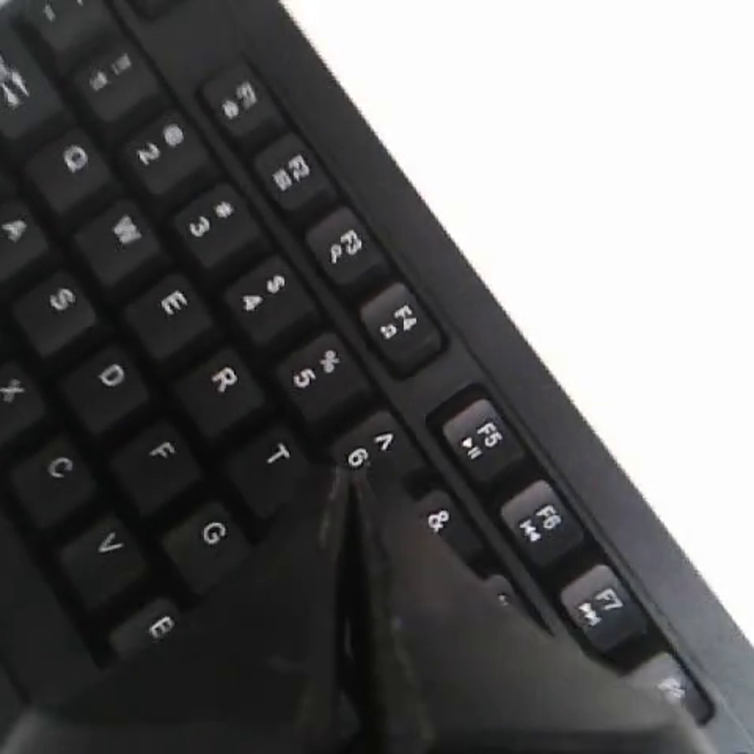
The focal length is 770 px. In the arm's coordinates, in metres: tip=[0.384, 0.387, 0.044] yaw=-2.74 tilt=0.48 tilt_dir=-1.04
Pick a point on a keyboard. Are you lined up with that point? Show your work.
Keyboard: pixel (146, 283)
Spot straight below the gripper: (354, 538)
Gap right in the picture ≈ -0.043 m
Gap up in the picture ≈ 0.051 m
Picture right, in the arm's axes = (cos(yaw), sin(yaw)) = (cos(-2.74), sin(-2.74)) = (-0.920, -0.391)
Picture up, in the arm's axes = (-sin(yaw), cos(yaw)) = (0.391, -0.920)
Move = gap right × picture right + gap up × picture up = -0.043 × (-0.920, -0.391) + 0.051 × (0.391, -0.920) = (0.060, -0.030) m
Goal = tip + move = (0.384, 0.387) + (0.060, -0.030) = (0.444, 0.357) m
Distance to move = √(0.060² + (-0.030)²) = 0.067 m
Lined up (within 0.02 m)? 0.067 ≥ 0.02, so no
